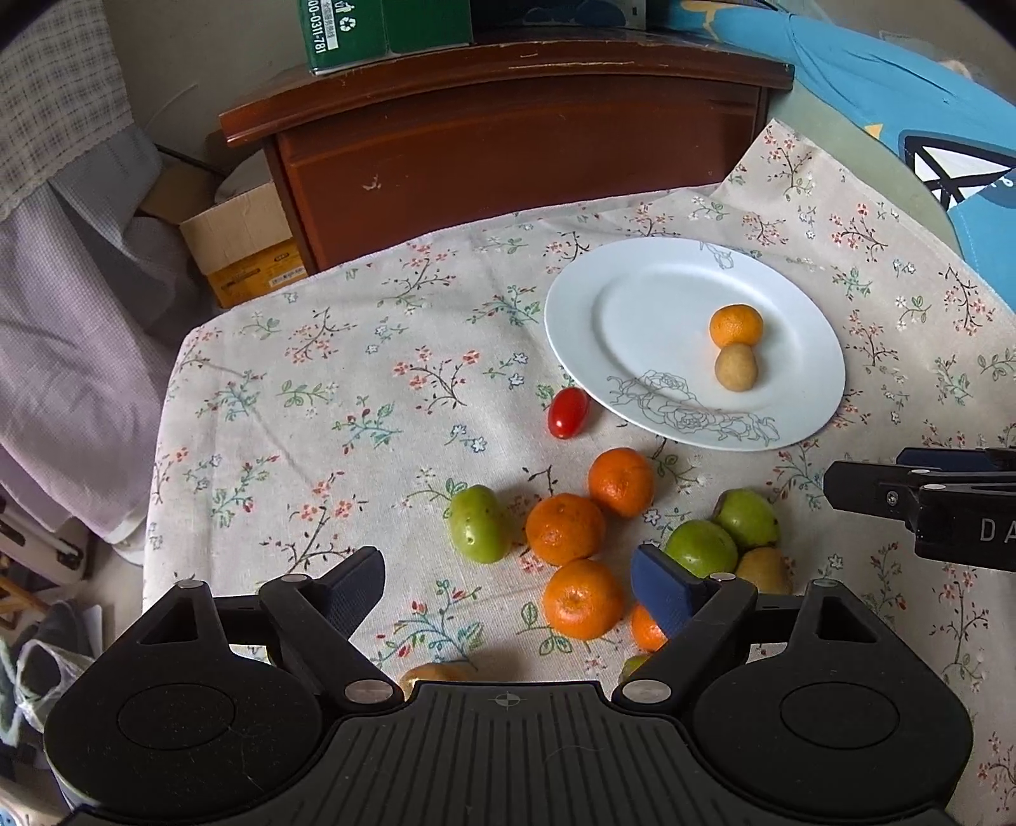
The white plate near (x=623, y=280) won't move. To reach it, does the dark wooden cabinet near (x=508, y=134) go up or down in the image?
Answer:
Down
Relative to where the white plate near (x=623, y=280) is in the frame, is the red cherry tomato near (x=569, y=412) up or down?
Answer:
Down
With the gripper fingers opening to 5 cm, is the red cherry tomato near (x=569, y=412) too wide to fit between them?
Answer:
No
